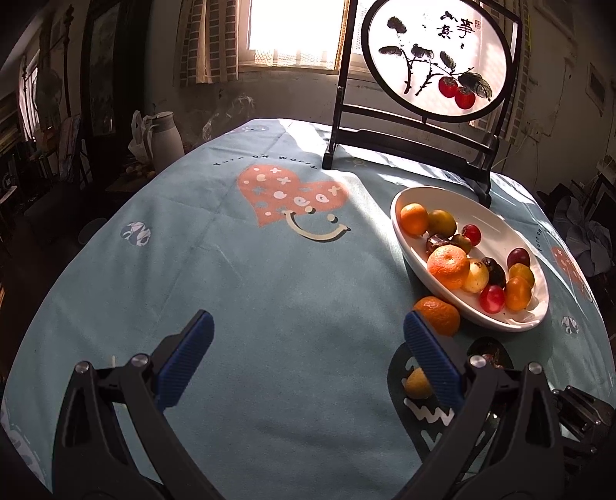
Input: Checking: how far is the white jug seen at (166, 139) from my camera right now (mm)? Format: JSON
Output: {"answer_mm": 704}
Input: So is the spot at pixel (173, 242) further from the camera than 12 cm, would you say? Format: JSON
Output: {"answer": true}
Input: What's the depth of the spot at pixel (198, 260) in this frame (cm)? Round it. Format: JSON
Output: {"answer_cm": 21}
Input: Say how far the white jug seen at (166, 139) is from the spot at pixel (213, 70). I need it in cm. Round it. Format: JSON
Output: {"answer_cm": 41}
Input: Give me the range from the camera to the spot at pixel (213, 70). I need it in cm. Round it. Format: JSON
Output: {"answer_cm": 79}
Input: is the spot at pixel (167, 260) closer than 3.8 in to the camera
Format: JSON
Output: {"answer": false}
